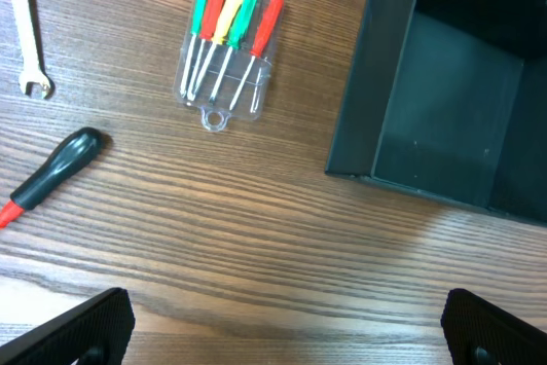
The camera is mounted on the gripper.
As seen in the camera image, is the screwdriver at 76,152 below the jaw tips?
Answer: No.
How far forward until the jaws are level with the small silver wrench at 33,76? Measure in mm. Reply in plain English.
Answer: The small silver wrench at 33,76 lies ahead of the gripper tips, along the gripper axis, by 183 millimeters.
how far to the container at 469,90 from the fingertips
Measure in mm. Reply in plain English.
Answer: The straight-line distance between the gripper tips and the container at 469,90 is 342 millimeters.
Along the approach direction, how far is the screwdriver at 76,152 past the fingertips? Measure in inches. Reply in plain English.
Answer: Ignoring sideways offset, the screwdriver at 76,152 is ahead of the fingertips along the gripper's pointing direction by 6.2 inches.
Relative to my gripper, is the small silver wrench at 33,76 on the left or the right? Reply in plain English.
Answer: Relative to the gripper, the small silver wrench at 33,76 is on the left.
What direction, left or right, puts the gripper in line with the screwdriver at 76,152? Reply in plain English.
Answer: To center on the screwdriver at 76,152, the arm must translate left.
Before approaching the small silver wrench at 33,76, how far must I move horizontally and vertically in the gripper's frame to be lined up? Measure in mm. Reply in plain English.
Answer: Aligning the claw with the small silver wrench at 33,76 in gripper coordinates takes 189 millimeters left and 38 millimeters up.
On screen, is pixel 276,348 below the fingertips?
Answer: Yes.
